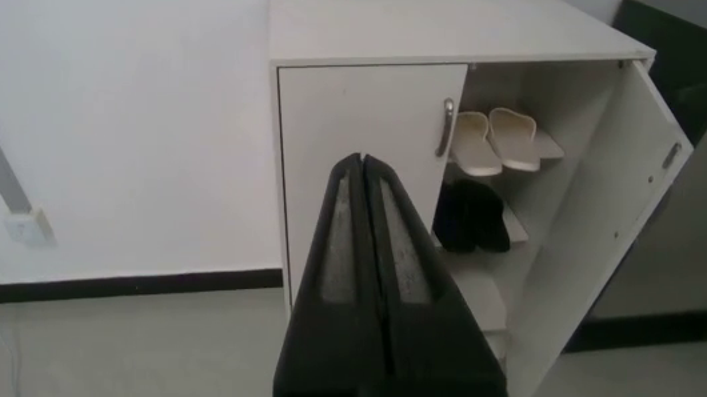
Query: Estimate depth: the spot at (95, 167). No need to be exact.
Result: around 96 centimeters
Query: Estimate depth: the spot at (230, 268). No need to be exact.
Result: around 124 centimeters
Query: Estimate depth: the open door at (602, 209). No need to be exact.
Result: around 78 centimeters
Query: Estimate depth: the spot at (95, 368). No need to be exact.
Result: around 108 centimeters
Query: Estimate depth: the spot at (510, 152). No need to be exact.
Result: around 81 centimeters
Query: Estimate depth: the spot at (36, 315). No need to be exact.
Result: around 116 centimeters
